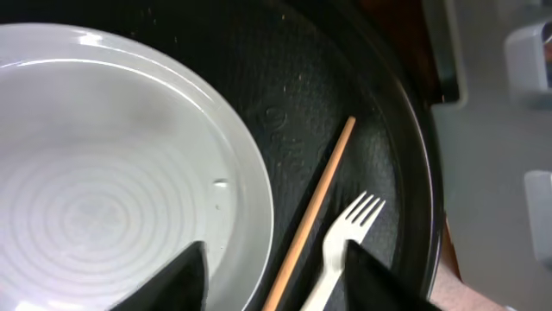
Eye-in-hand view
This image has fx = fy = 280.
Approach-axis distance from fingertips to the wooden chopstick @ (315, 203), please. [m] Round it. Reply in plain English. The forward offset of the wooden chopstick @ (315, 203) from the gripper's fingertips along the approach axis is 0.07 meters.
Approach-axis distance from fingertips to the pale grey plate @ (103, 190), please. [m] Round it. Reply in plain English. The forward offset of the pale grey plate @ (103, 190) from the gripper's fingertips along the approach axis is 0.05 meters.
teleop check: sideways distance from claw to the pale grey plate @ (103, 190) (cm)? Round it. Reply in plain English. Relative to the jaws, the side-to-side position of the pale grey plate @ (103, 190) is 9 centimeters to the left.
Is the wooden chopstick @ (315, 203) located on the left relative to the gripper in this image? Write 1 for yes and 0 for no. 0
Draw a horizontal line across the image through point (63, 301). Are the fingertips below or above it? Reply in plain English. In the image, the fingertips are above point (63, 301).
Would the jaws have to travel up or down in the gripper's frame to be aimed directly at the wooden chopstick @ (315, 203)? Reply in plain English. For pointing at the wooden chopstick @ (315, 203), the required vertical shift in the gripper's own frame is down.
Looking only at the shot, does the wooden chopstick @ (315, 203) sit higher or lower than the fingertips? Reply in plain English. The wooden chopstick @ (315, 203) is higher in the shot.
